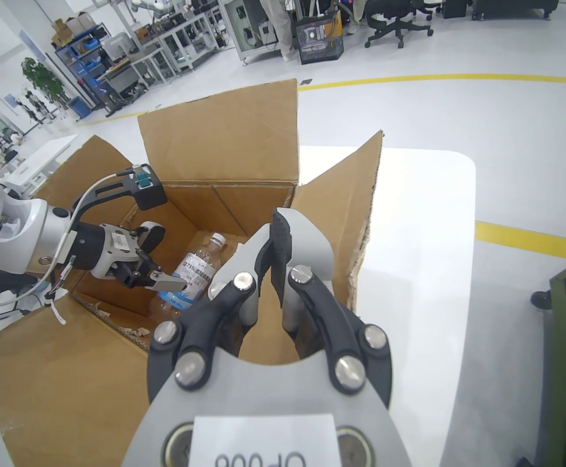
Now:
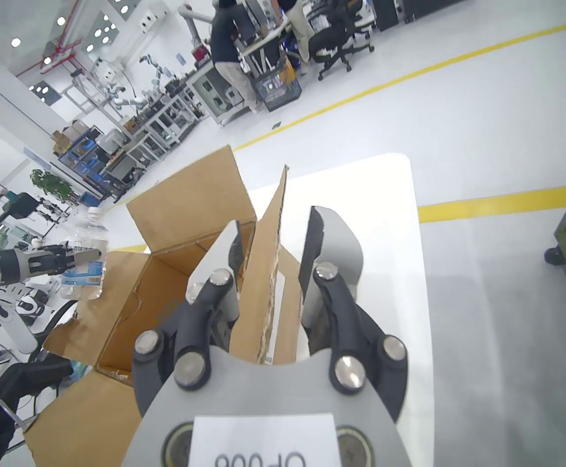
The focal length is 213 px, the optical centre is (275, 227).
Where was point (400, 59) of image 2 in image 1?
[456, 55]
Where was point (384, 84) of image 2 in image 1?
[433, 75]
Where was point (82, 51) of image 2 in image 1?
out of view
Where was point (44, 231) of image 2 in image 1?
[26, 129]
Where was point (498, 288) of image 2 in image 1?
[480, 312]
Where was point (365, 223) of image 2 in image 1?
[412, 220]
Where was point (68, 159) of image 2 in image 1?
[65, 54]
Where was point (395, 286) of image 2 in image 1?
[435, 297]
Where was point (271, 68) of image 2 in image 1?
[319, 14]
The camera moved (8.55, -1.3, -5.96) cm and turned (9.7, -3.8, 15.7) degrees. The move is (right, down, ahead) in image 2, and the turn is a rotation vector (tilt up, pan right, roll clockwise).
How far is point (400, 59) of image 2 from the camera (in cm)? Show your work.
Match in image 1: (456, 55)
Lens distortion: too large to triangulate
Depth ≈ 193.3 cm
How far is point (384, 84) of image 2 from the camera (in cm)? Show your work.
Match in image 1: (433, 75)
Lens distortion: too large to triangulate
Depth ≈ 182.6 cm
